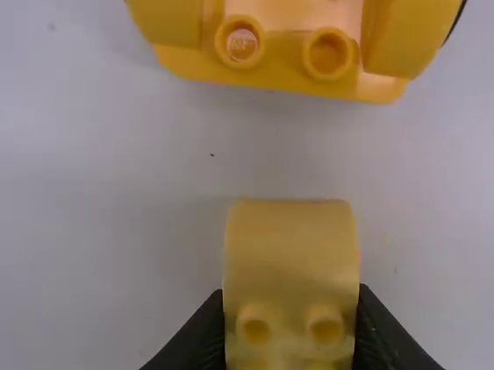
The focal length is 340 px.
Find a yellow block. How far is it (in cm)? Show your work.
Location: (291, 284)
Endpoints: (224, 295), (357, 295)
Size in the image = 357 - 224 = 133 px
True size ≈ 3.0 cm
Distance from the camera = focal length × true size / size in the image = 340 × 3.0 / 133 = 7.7 cm
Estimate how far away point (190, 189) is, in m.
0.09
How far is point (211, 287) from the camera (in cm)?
10.2
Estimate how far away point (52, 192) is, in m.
0.09
